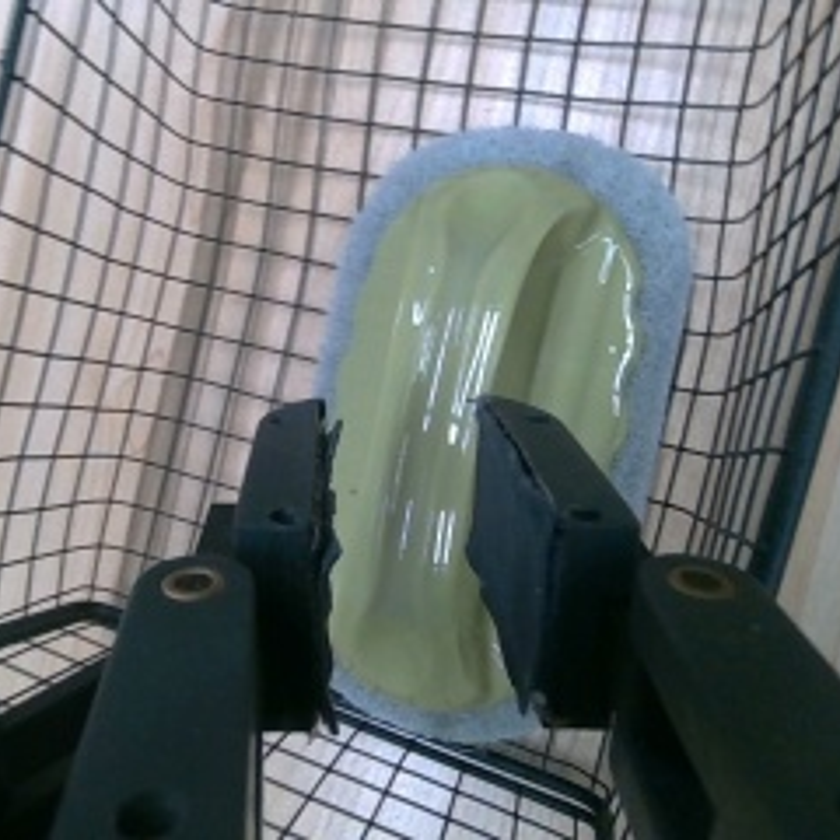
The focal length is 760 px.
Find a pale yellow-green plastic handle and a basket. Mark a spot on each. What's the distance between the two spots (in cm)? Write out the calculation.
Pale yellow-green plastic handle: at (491, 313), depth ~ 14.5 cm
Basket: at (204, 120), depth ~ 21.9 cm
Offset across the image ~ 9.4 cm
Depth offset = 21.9 - 14.5 = 7.4 cm
Straight-line distance = sqrt(offset across the image**2 + depth offset**2) = sqrt(9.4**2 + 7.4**2) = 12.0 cm
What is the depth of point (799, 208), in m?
0.169
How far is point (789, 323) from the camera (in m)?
0.167
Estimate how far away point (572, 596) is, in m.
0.076
